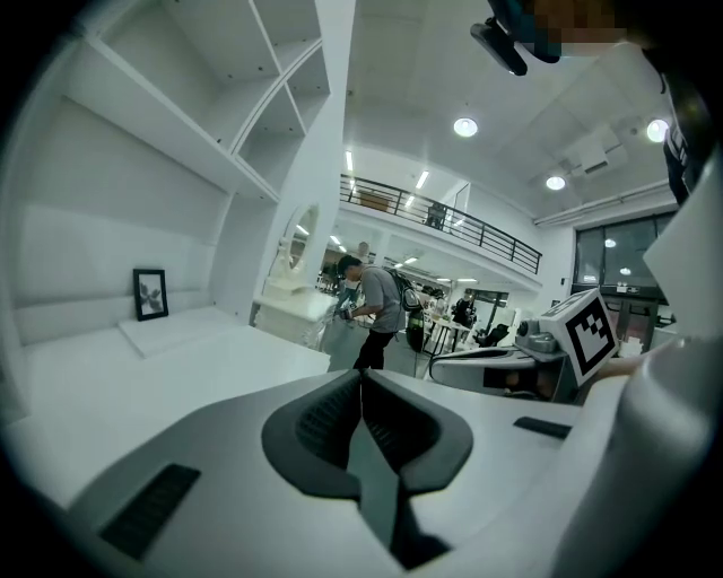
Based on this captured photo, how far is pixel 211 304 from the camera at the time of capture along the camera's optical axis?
62.2cm

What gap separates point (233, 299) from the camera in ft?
2.053

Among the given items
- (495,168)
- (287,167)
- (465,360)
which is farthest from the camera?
(495,168)

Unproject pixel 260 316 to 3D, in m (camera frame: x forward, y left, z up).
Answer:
(1.048, 0.692, -0.202)

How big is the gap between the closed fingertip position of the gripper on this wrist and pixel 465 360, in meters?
0.095

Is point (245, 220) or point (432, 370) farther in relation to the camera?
point (245, 220)

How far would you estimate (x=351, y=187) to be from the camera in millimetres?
4545

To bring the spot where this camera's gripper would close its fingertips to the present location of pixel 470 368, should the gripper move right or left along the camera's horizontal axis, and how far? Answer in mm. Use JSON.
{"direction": "right", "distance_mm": 90}

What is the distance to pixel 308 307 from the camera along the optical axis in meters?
1.269

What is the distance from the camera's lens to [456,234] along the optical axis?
4.758 meters

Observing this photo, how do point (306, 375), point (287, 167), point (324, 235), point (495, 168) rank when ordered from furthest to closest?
point (495, 168) > point (324, 235) > point (287, 167) > point (306, 375)

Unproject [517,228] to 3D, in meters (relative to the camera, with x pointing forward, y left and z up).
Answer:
(4.794, -5.692, 2.144)

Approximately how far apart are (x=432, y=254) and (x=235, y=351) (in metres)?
5.388

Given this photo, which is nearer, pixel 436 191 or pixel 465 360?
pixel 465 360

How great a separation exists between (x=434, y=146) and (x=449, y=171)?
3.260ft

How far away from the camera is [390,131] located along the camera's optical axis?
382.2cm

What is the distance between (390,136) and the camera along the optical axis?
12.954ft

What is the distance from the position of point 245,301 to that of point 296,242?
105.2cm

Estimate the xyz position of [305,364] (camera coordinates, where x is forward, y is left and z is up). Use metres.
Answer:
(0.524, 0.190, -0.258)

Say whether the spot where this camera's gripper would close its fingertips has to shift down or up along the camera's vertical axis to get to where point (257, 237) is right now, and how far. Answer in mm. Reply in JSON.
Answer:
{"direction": "up", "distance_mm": 252}

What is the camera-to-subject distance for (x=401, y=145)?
413.2 cm

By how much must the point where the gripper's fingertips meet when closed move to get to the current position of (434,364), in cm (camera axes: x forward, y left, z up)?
(4.6, -6.4, -2.5)

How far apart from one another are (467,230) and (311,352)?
582.7 centimetres

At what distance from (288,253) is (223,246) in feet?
2.236

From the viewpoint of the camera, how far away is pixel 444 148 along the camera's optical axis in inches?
153.01

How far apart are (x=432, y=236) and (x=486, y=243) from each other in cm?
203.3
